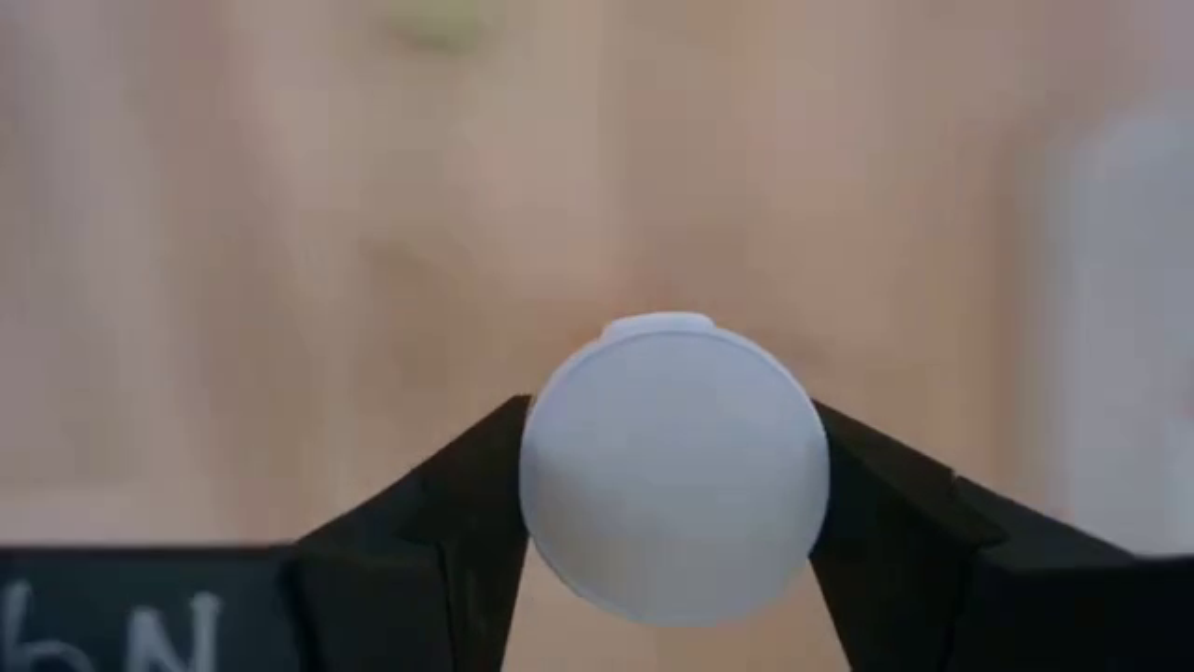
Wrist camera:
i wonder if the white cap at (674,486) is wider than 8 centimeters No
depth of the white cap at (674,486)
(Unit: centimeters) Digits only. 8.5
